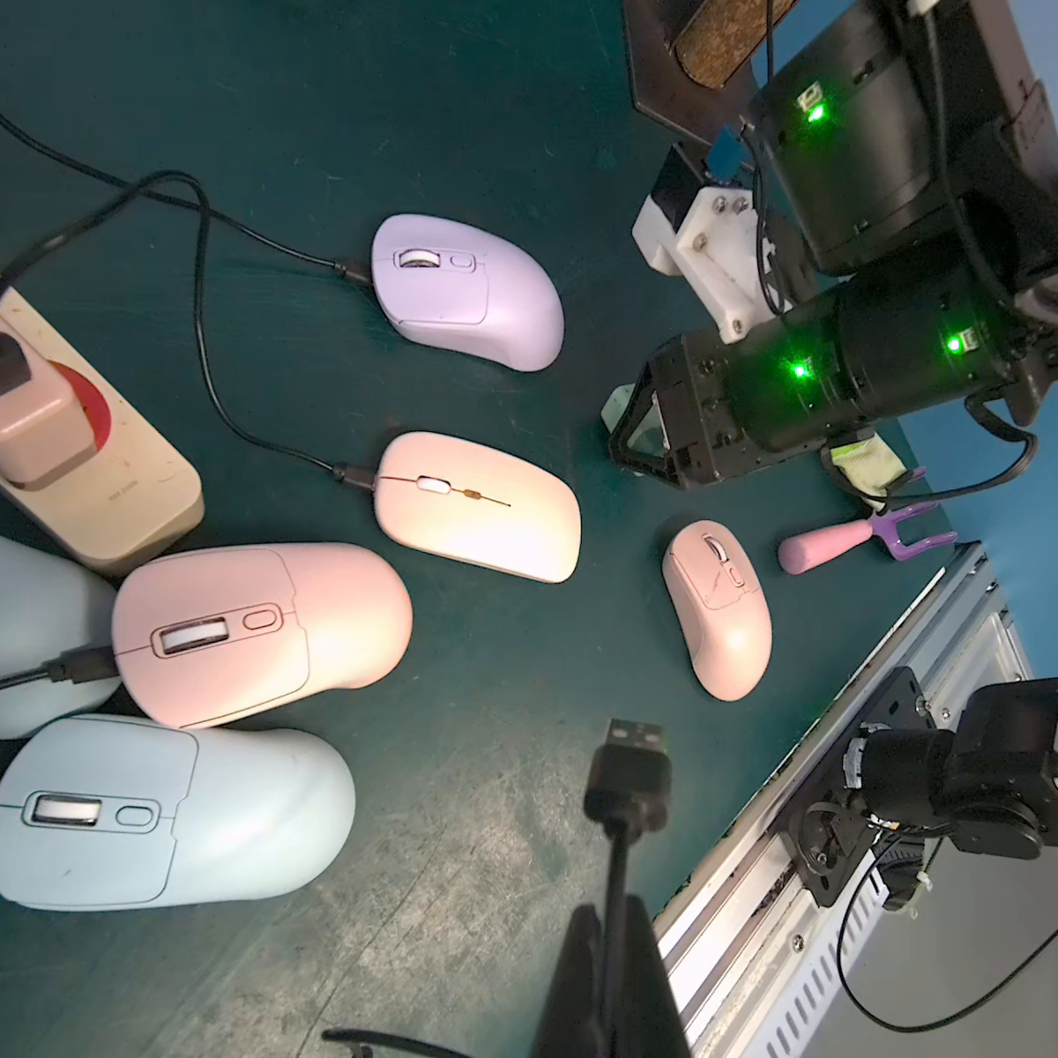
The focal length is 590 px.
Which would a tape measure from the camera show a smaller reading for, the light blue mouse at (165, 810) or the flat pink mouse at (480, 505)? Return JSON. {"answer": "the light blue mouse"}
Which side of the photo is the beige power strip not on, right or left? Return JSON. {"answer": "right"}
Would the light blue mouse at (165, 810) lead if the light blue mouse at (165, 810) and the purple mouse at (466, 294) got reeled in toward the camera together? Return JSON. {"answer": "yes"}
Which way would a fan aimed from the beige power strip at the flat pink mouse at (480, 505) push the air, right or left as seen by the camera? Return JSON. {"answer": "right"}
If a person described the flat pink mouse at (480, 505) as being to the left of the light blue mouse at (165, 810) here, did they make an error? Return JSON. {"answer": "yes"}
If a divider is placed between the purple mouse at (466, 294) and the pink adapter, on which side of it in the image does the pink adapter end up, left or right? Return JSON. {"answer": "left"}
